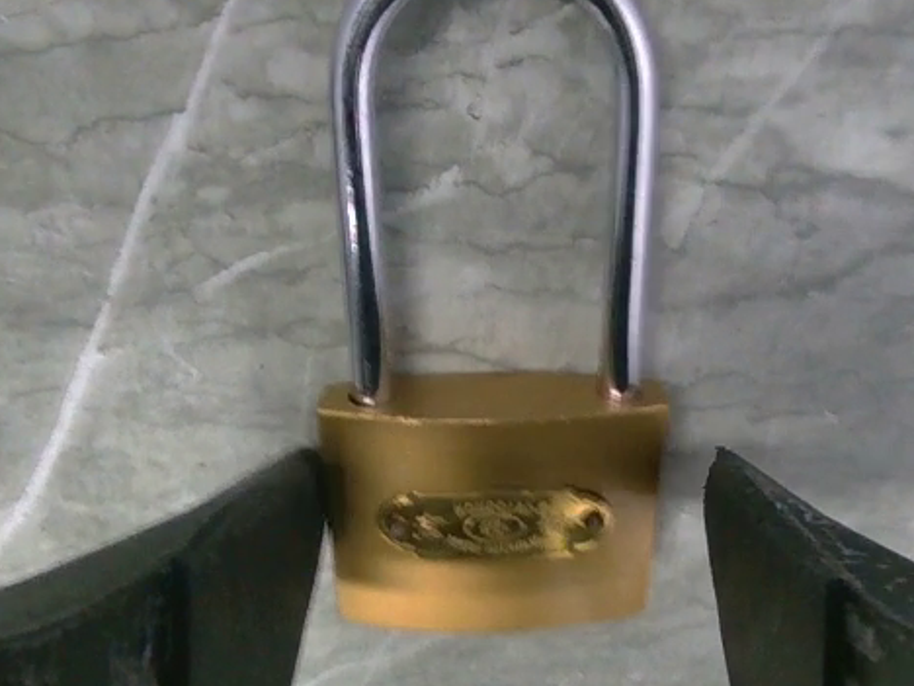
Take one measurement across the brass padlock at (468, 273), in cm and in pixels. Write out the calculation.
Physical span ≈ 4.9 cm
Edge pixels: (344, 273), (645, 273)
Apparent span = 645 − 344 = 301 px
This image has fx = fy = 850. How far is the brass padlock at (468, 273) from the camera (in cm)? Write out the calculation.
Distance = focal length × physical span / apparent span = 850 × 4.9 / 301 = 13.8 cm
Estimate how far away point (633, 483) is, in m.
0.14
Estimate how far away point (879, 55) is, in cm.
12.7
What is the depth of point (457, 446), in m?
0.13
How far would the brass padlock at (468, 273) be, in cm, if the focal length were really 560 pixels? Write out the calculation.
Distance = focal length × physical span / apparent span = 560 × 4.9 / 301 = 9.1 cm
